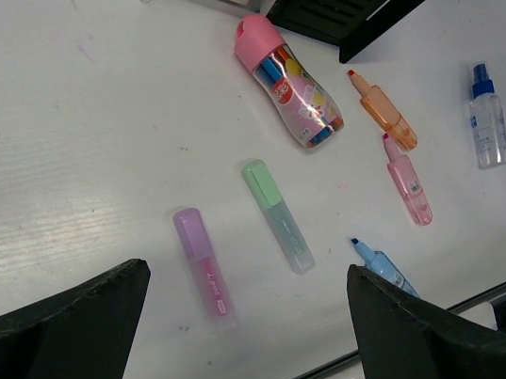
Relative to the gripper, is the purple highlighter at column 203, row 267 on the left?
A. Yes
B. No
A.
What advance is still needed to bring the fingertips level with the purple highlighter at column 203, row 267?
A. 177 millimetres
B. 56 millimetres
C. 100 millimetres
C.
